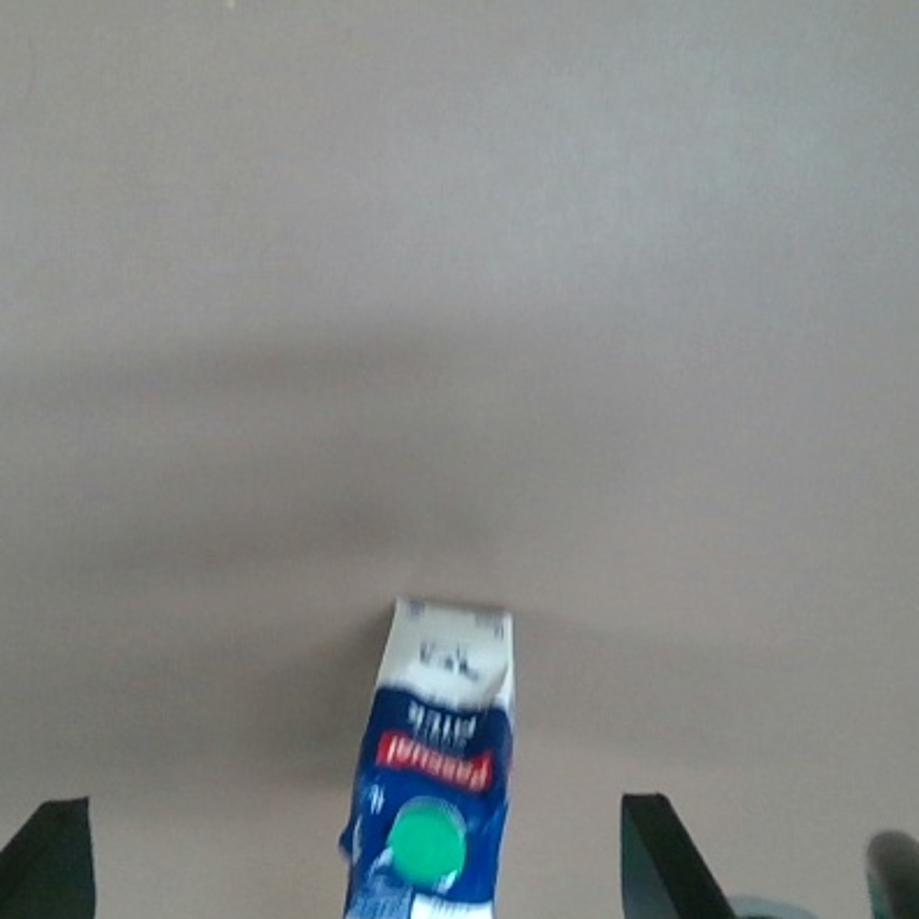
find the forward offset of the carton at (432, 801) from the fingertips along the gripper's pointing direction
(Unit: cm) No need to be exact. Reply in plain English.
Answer: Around 23cm to go.
Relative to my fingertips, how far to the side is the carton at (432, 801)? (Unit: cm) No need to be exact. Reply in plain English.
Answer: Probably 2cm right.
